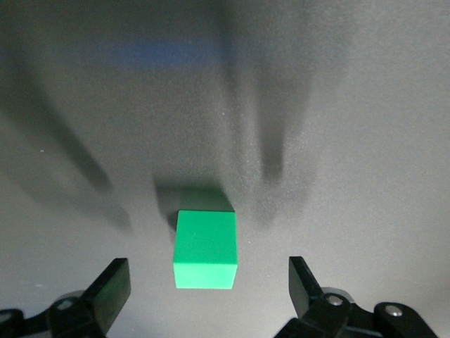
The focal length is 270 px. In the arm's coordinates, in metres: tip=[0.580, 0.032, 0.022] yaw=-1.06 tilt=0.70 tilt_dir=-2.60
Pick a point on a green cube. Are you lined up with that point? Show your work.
Green cube: pixel (205, 256)
Spot straight below the gripper: (210, 275)
Gap right in the image ~ -0.001 m
Gap up in the image ~ 0.025 m
Image right, in the arm's axes = (cos(yaw), sin(yaw)) = (cos(-1.06), sin(-1.06)) = (0.489, -0.872)
Image up, in the arm's axes = (-sin(yaw), cos(yaw)) = (0.872, 0.489)
Move = gap right * image right + gap up * image up = -0.001 * (0.489, -0.872) + 0.025 * (0.872, 0.489) = (0.021, 0.013) m
Goal = tip + move = (0.580, 0.032) + (0.021, 0.013) = (0.601, 0.045) m
Length of the move = sqrt(0.021**2 + 0.013**2) = 0.025 m
Lined up (within 0.02 m)? 0.025 >= 0.02, so no
